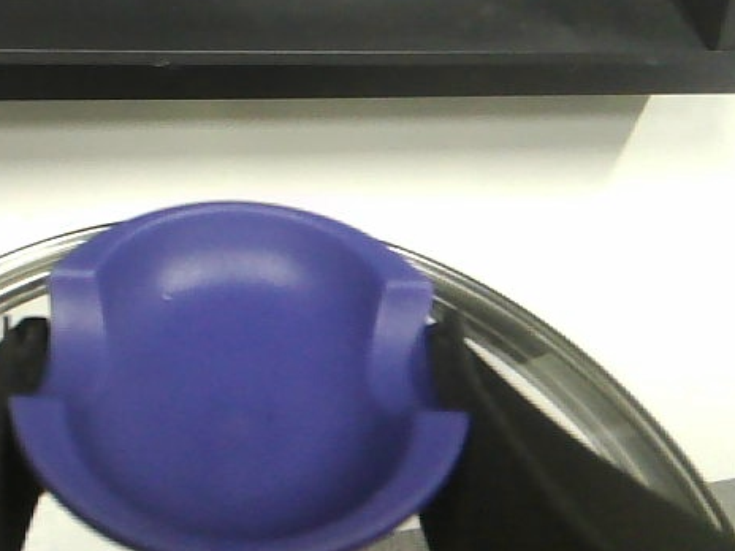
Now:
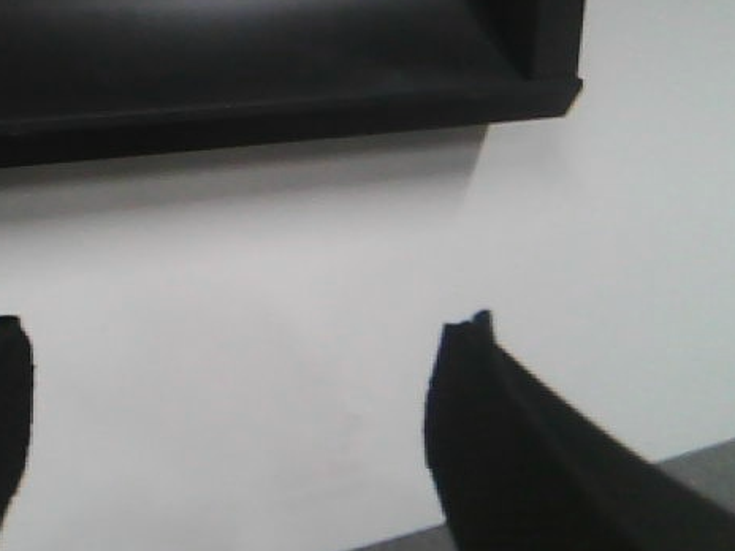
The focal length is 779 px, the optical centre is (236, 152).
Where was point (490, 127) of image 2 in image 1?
[650, 99]
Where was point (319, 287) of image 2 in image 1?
[446, 255]
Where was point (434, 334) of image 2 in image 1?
[564, 316]
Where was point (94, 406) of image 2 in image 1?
hidden
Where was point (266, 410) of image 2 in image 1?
hidden
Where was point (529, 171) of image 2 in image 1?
[689, 151]
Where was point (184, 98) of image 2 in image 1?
[334, 45]
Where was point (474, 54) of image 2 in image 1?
[652, 17]
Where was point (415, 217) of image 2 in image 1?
[557, 191]
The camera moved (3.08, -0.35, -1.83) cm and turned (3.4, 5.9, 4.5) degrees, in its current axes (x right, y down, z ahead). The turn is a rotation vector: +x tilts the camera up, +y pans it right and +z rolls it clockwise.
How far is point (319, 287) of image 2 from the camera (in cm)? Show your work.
Match in image 1: (446, 255)
Lens distortion: small
Without the rotation = (446, 255) rotated by (-3.4, -5.9, -4.5) degrees = (373, 286)
Disparity in x = 373 − 319 = 54 px
Pixels from centre = 373 − 236 = 137 px
Depth = (focal length × move right − pixels from centre × move ahead) / disparity = (779 × 3.08 − 137 × (-1.83)) / 54 = (2399.32 − (-250.71)) / 54 = 2650.03 / 54 = 49.1 cm
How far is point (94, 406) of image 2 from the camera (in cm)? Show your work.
Match in image 1: hidden, so can't triangulate
Estimated depth ≈ 45.9 cm
